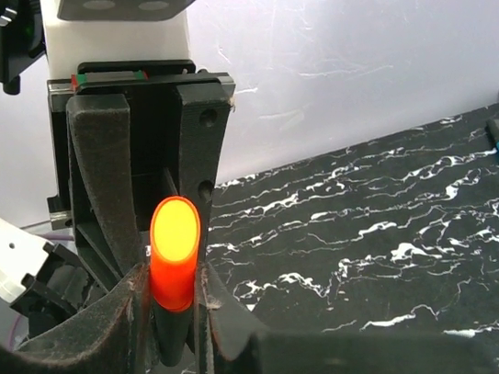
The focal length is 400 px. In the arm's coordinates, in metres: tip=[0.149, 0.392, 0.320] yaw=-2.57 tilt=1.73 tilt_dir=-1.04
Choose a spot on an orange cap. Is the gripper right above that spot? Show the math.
Orange cap: at (175, 229)
Spot straight below the gripper: (190, 320)
Offset right in the picture ≈ 0.010 m (measured parallel to the ground, though from here the point appears left of the landing spot)
Offset up in the picture ≈ -0.009 m (measured parallel to the ground, though from here the point appears above the landing spot)
Picture right, in the arm's axes = (cos(yaw), sin(yaw)) = (cos(-2.57), sin(-2.57)) = (-0.841, -0.541)
Picture up, in the arm's axes = (-sin(yaw), cos(yaw)) = (0.541, -0.841)
Move = offset right × picture right + offset up × picture up = 0.010 × (-0.841, -0.541) + (-0.009) × (0.541, -0.841) = (-0.013, 0.002) m
New position = tip + move = (0.149, 0.392) + (-0.013, 0.002) = (0.136, 0.394) m
Distance to move = √((-0.013)² + 0.002²) = 0.013 m
Lined up (within 0.02 m)? 0.013 < 0.02, so yes
